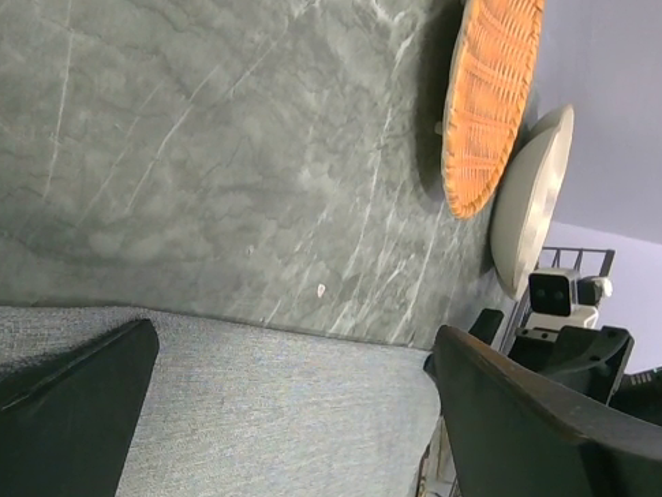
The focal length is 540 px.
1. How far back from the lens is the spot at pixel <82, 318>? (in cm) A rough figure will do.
It's about 13 cm away.
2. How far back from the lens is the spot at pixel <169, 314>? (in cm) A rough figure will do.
It's about 16 cm away.
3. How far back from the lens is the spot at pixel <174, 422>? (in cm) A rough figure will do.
It's about 17 cm away.
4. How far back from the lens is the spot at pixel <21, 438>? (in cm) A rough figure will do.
It's about 8 cm away.
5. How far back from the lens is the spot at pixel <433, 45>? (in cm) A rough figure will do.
It's about 29 cm away.
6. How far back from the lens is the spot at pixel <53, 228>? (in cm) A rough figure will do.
It's about 12 cm away.
